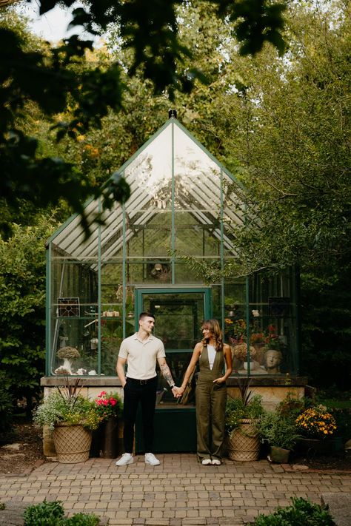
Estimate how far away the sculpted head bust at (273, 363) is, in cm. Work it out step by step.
Opposite edges: (273, 349), (273, 373)
True span ≈ 33.9 cm
Span in the image = 373 − 349 = 24 px
Focal length ≈ 710 px
Distance from the camera = focal length × true span / span in the image = 710 × 33.9 / 24 = 1002.9 cm
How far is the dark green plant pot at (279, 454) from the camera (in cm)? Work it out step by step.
Opposite edges: (269, 453), (289, 458)
True span ≈ 25.7 cm
Span in the image = √((289 − 269)² + (458 − 453)²) = 21 px
Distance from the camera = focal length × true span / span in the image = 710 × 25.7 / 21 = 868.9 cm
